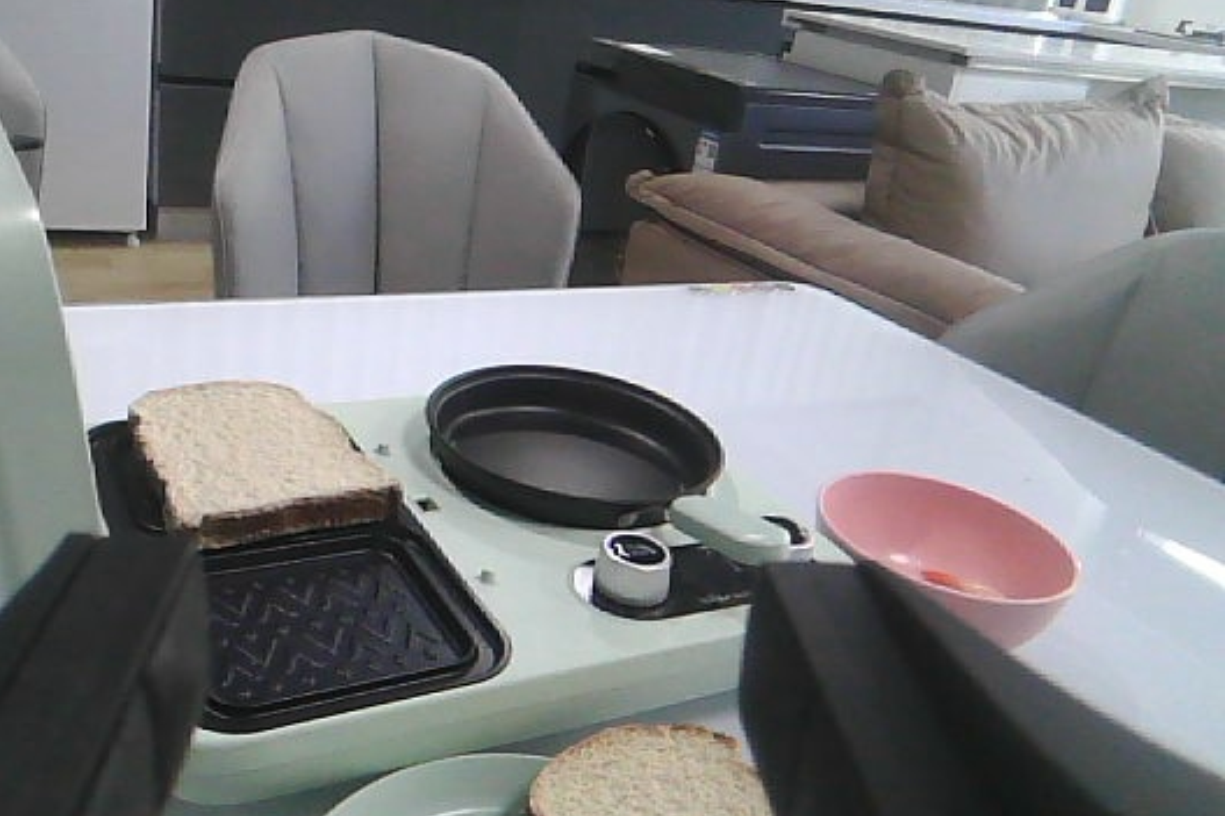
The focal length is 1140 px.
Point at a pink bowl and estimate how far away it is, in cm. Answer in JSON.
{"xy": [947, 547], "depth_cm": 67.0}
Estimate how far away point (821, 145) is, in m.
2.398
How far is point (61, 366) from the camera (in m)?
0.314
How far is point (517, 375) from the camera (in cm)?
69.5
